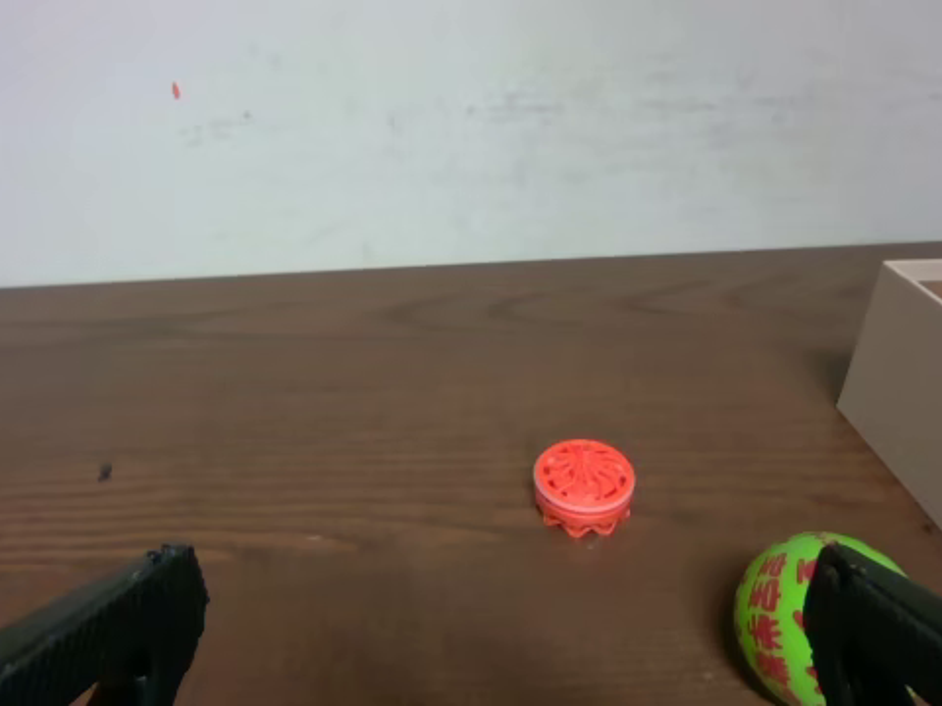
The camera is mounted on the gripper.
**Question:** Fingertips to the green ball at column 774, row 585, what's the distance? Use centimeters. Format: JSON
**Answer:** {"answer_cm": 18}

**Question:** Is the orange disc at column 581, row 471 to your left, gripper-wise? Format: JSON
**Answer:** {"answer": false}

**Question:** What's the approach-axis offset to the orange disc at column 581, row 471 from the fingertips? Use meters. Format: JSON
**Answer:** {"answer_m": 0.20}

